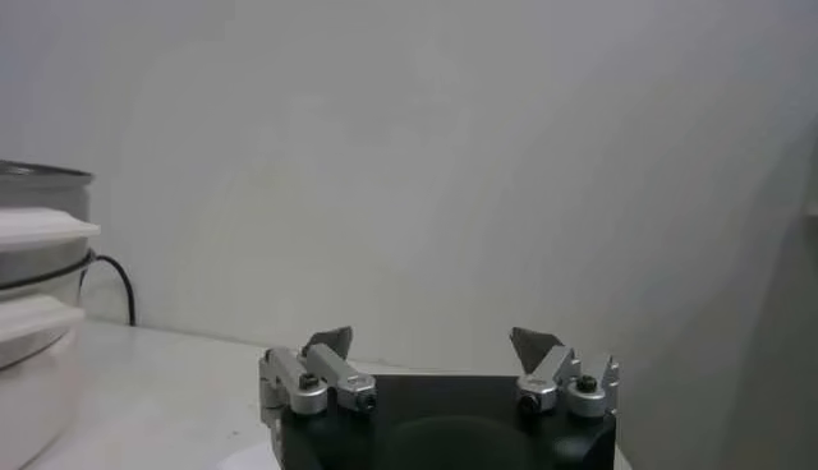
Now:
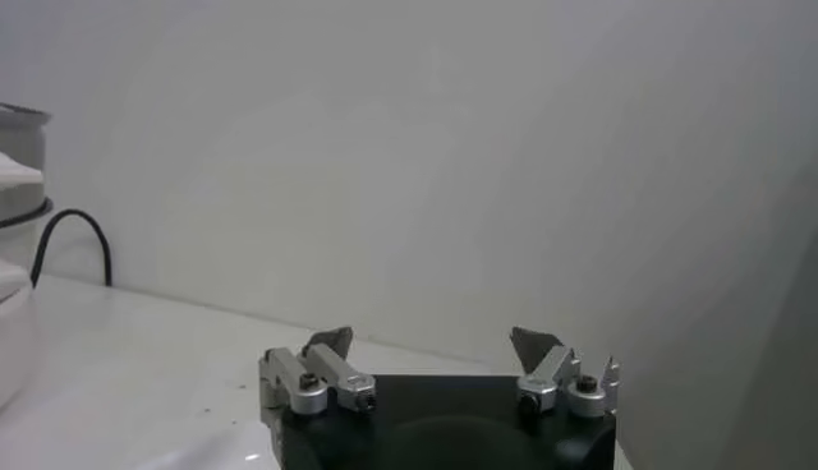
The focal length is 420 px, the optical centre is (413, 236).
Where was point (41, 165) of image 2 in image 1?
[89, 219]
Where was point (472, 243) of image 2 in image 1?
[469, 266]
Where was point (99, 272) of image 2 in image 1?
[123, 312]
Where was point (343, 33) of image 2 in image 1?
[341, 84]
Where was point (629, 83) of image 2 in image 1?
[600, 114]
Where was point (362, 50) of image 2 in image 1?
[359, 98]
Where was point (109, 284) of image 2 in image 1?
[133, 323]
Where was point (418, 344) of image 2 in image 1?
[425, 363]
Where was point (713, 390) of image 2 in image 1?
[705, 391]
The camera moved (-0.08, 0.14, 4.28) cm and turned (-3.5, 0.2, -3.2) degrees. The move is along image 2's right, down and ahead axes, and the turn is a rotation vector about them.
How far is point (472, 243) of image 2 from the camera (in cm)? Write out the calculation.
Match in image 1: (469, 266)
Lens distortion: small
Corrected for the turn = (469, 266) rotated by (3.5, -0.2, 3.2) degrees = (466, 243)
Disparity in x = 466 - 472 = -6 px, too small to triangulate
Depth ≈ 49.6 cm
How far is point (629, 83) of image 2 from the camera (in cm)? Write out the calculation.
Match in image 1: (600, 114)
Lens distortion: small
Corrected for the turn = (600, 114) rotated by (3.5, -0.2, 3.2) degrees = (609, 97)
Disparity in x = 609 - 629 = -20 px
Pixels from centre = 609 - 413 = 196 px
Depth = (focal length × move right - pixels from centre × move ahead) / disparity = (420 × (-0.08) - 196 × 4.28) / (-20) = (-33.6 - 838.88) / (-20) = -872.48 / (-20) = 43.6 cm
